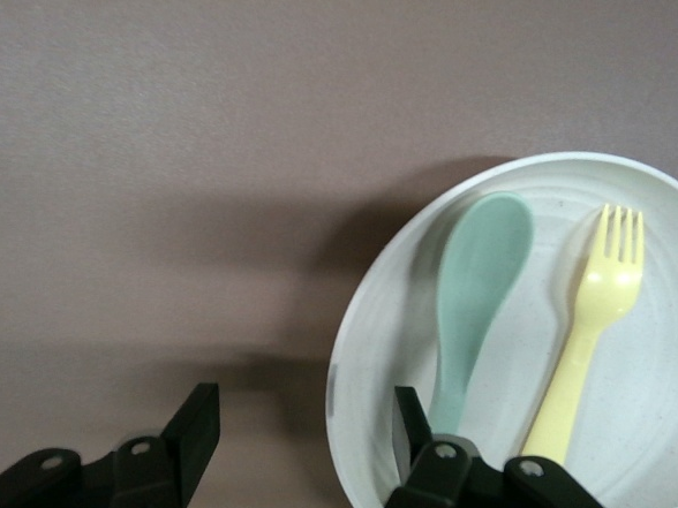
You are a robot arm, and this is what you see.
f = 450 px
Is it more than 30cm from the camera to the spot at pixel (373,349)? Nope.
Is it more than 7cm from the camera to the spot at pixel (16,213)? Yep.
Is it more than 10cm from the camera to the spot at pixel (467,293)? Yep.
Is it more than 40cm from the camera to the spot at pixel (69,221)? Nope.
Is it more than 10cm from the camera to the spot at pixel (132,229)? Yep.
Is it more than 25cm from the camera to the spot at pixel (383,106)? Nope.
